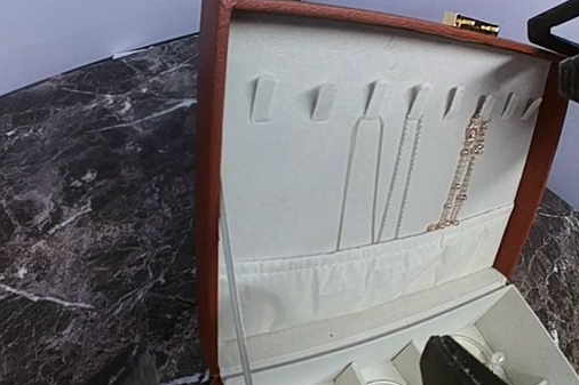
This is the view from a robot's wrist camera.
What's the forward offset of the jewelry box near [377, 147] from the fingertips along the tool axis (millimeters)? around 100 mm
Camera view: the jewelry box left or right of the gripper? right
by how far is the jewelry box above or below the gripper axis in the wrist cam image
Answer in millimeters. up by 19 mm
